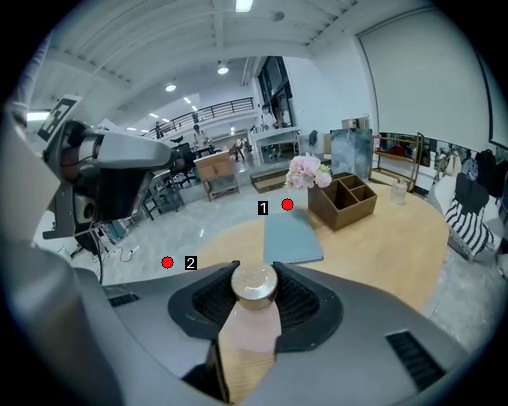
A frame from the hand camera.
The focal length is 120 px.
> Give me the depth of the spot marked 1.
143 cm
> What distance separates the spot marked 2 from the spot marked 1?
152 cm
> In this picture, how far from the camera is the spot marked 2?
101 cm
